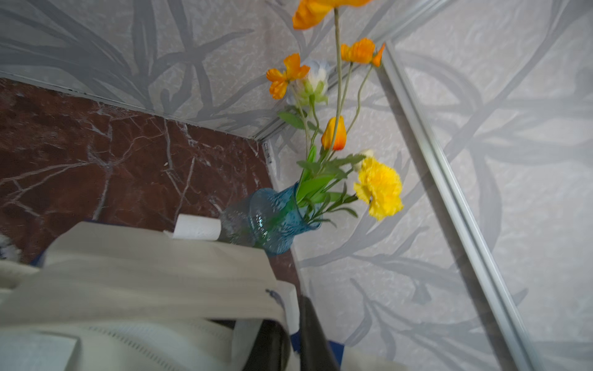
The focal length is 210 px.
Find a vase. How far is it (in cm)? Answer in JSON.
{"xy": [262, 222], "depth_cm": 36.9}
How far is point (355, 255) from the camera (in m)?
0.518
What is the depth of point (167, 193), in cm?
37.5
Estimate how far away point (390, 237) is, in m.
0.474
